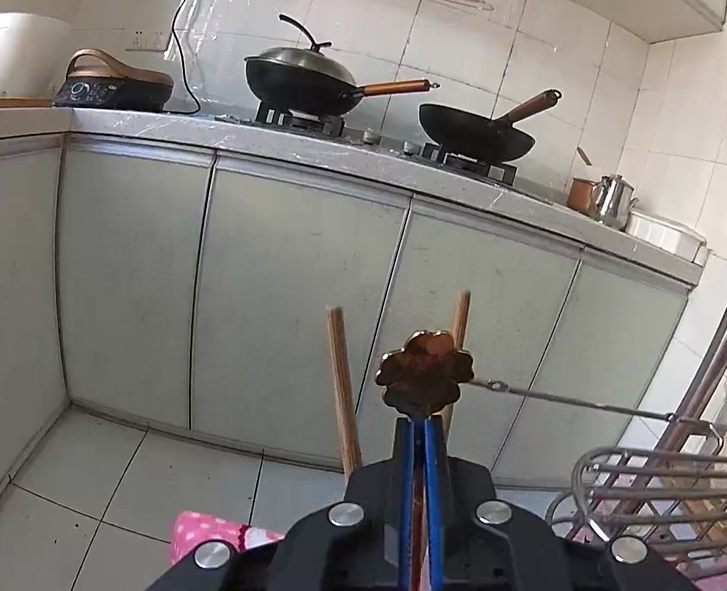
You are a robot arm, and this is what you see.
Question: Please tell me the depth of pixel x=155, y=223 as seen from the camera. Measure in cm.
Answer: 81.3 cm from the camera.

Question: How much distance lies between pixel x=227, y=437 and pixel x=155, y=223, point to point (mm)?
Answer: 537 mm or so.

